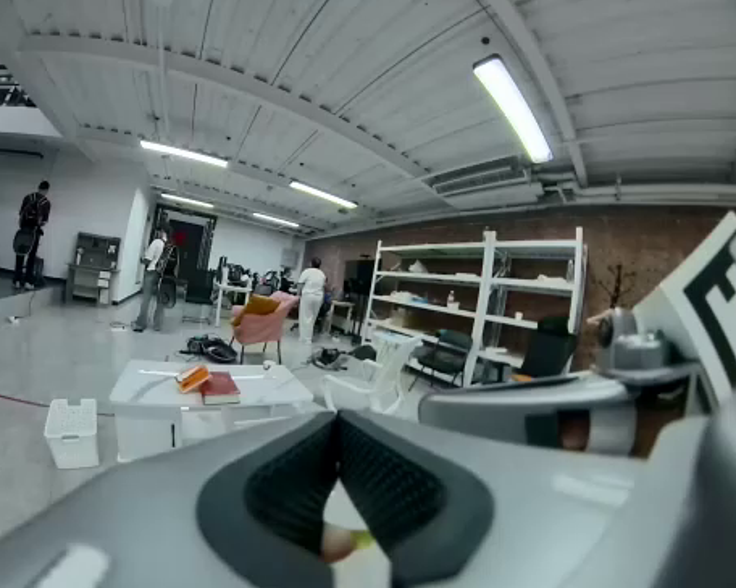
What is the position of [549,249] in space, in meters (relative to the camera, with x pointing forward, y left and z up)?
(2.432, -2.039, 0.479)

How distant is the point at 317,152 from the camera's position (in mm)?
3052

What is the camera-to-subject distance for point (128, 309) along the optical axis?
3.067 m

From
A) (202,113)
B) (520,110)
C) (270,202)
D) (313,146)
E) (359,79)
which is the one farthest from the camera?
(270,202)

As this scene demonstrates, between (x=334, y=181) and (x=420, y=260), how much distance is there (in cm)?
203.0

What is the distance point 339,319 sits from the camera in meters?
5.674

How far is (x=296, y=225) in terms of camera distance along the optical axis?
5.368 meters

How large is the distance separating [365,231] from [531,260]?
11.955 feet

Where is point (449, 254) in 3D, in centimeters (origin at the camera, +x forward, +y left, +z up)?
(367.5, -125.5, 60.0)

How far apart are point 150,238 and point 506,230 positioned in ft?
25.273

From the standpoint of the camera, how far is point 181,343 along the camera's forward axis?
8.086 ft

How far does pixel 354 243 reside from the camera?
5856 mm

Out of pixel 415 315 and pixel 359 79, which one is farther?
pixel 415 315

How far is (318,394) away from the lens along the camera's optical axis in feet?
7.076

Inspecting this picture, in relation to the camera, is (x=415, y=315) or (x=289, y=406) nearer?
(x=289, y=406)

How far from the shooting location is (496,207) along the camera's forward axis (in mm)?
3294

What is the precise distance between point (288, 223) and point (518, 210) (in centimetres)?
456.3

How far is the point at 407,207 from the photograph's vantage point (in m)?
4.716

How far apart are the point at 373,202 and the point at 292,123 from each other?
2.536 m

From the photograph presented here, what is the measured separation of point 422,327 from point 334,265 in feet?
10.475

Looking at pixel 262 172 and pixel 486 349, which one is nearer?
pixel 486 349

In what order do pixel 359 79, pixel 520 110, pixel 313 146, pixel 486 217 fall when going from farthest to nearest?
pixel 486 217
pixel 313 146
pixel 359 79
pixel 520 110

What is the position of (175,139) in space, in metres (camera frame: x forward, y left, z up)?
(2.492, 2.730, 2.280)
